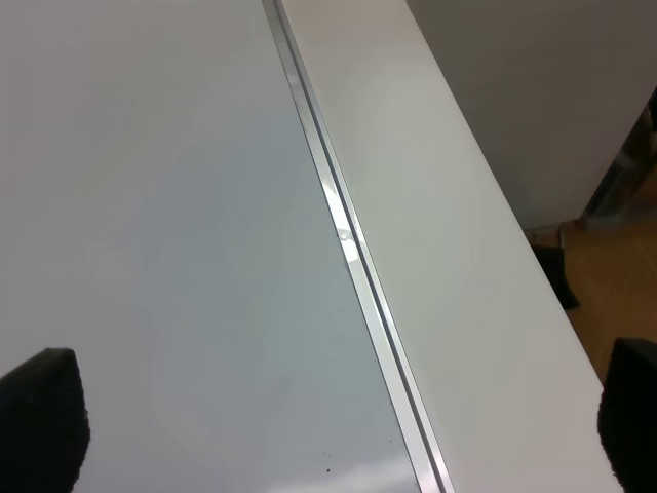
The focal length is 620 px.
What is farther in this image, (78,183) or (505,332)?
(78,183)

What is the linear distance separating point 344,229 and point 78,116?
0.24 metres

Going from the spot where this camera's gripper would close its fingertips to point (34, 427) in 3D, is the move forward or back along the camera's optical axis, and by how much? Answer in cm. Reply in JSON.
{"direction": "back", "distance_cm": 1.9}

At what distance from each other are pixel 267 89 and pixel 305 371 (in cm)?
26.9

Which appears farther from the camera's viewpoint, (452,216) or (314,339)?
(452,216)

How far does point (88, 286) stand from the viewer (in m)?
0.41

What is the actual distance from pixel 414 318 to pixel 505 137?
66.3 centimetres

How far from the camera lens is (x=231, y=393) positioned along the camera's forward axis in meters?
0.37

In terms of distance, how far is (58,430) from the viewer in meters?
0.11

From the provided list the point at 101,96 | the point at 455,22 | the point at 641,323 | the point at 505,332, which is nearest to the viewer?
the point at 505,332

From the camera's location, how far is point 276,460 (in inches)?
13.55

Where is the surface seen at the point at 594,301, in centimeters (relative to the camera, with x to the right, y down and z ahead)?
(54.7, 10.4, 127.3)

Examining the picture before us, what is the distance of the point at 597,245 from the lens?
1356 mm

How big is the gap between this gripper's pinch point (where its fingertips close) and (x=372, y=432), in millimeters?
248

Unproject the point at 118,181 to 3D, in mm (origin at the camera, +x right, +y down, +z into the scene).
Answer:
(-156, -52, 467)

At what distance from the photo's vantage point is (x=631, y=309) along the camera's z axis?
1.26 meters

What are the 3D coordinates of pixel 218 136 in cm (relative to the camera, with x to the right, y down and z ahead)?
(-8.8, -9.2, 50.1)

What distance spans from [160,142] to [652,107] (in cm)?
90.6

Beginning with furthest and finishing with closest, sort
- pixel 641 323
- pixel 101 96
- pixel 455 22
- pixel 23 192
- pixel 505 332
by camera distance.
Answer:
1. pixel 641 323
2. pixel 455 22
3. pixel 101 96
4. pixel 23 192
5. pixel 505 332

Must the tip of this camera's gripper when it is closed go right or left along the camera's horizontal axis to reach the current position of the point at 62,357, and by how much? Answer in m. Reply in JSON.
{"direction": "left", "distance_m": 0.052}

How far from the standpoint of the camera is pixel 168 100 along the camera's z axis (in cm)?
52.6

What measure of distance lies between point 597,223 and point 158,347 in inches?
44.33

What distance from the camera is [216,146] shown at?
1.620 ft

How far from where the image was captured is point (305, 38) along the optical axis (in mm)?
587

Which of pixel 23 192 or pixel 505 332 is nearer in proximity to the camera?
pixel 505 332

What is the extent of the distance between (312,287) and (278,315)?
0.104 ft

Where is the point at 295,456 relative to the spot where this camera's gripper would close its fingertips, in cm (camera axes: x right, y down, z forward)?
(-2.2, 8.4, 22.7)
